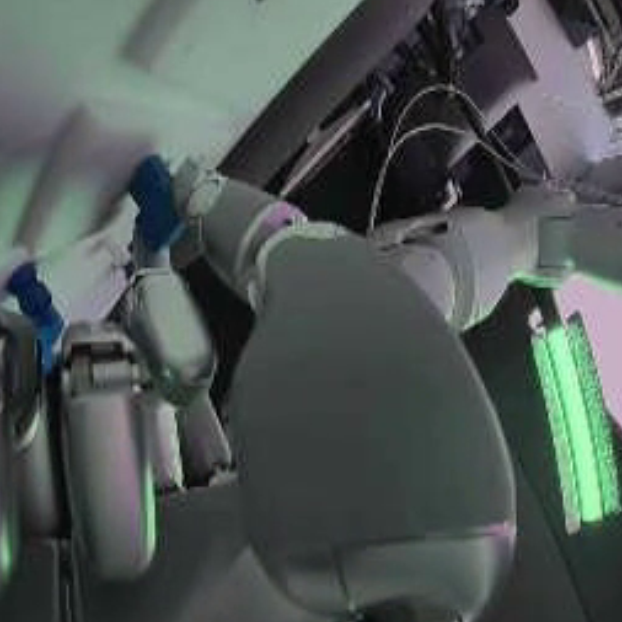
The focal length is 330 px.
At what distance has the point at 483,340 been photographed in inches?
93.24

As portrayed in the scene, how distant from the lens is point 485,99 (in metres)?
1.24

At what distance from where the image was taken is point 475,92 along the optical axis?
1.24 m

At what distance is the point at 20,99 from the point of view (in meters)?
0.05

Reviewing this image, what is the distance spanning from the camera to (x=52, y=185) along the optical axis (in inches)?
2.98

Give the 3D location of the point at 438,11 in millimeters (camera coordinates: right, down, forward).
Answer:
(272, -453, 530)

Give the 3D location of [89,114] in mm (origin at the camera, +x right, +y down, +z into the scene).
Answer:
(-59, -44, 71)

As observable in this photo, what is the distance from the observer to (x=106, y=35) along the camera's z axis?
57mm

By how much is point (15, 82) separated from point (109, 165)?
5.5cm

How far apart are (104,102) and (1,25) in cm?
4.2

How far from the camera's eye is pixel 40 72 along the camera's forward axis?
4.7cm

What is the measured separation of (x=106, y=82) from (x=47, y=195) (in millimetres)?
35

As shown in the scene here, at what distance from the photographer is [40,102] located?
0.174ft

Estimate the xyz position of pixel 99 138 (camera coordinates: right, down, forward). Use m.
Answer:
(-0.063, -0.042, 0.081)

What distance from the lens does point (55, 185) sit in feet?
0.25
